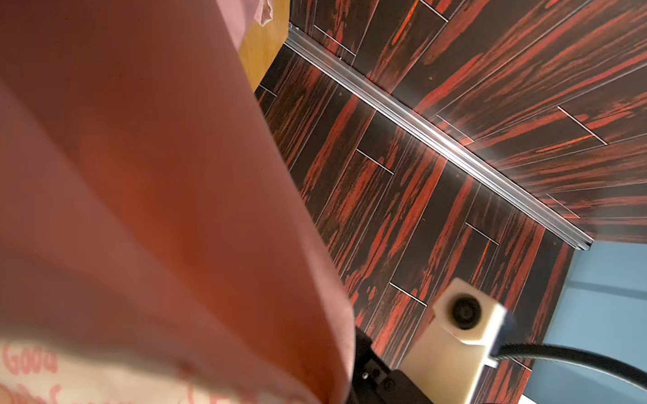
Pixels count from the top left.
Q1. how far away is the spot at (464, 336) from the camera in this shot
Reply in plain English.
A1. Looks like 0.186 m.

Q2. Find the distance between the spot at (589, 56) and the camera. Reply in plain English.
A2. 0.418 m.

Q3. From the camera's point of view, is the spot at (259, 82) more than 0.5 m away? Reply YES or NO.
A3. YES

Q4. Distance of the spot at (544, 205) from the lens? Reply in plain English.
A4. Looks like 0.788 m.

